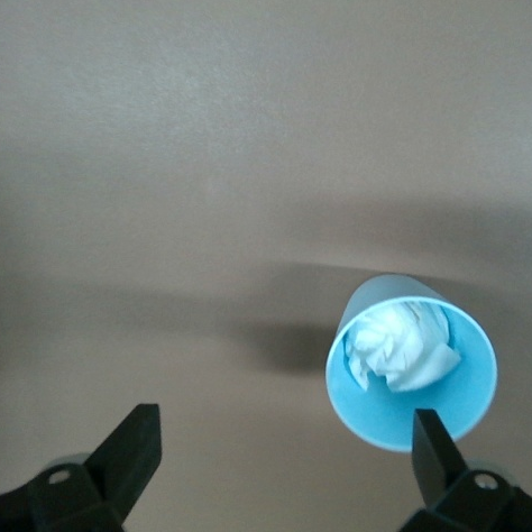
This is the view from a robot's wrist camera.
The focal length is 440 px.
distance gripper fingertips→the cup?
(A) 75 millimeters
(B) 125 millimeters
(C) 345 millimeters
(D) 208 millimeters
(A)
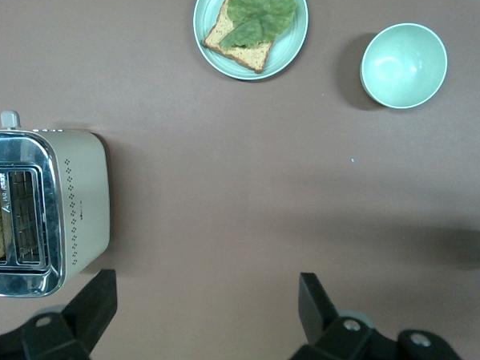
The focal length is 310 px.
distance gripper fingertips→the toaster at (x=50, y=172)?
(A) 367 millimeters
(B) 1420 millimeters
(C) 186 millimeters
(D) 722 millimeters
(A)
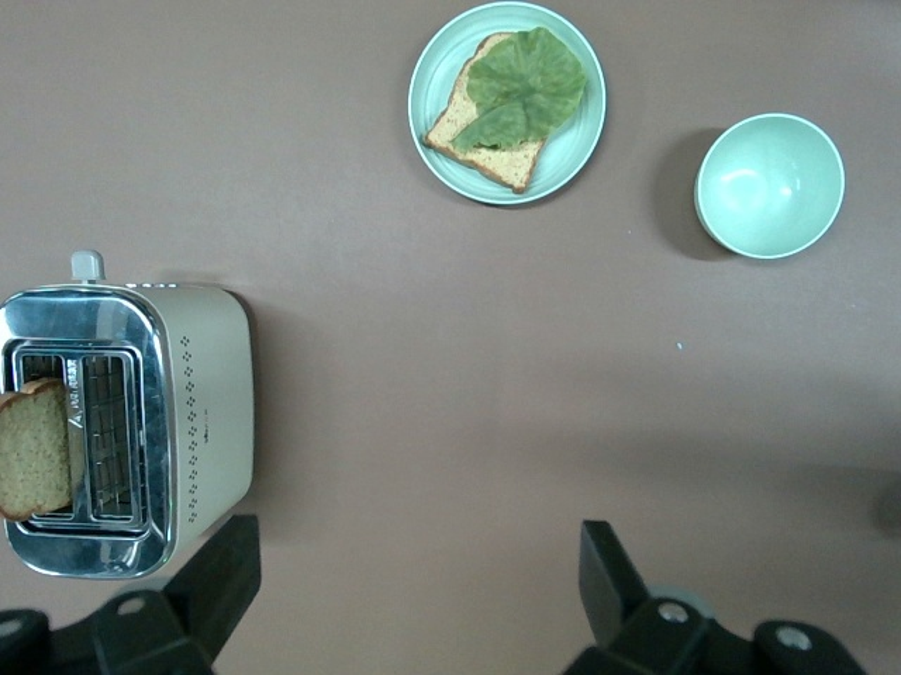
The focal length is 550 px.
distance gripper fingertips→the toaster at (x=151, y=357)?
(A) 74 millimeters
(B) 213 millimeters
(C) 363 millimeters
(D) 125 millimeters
(C)
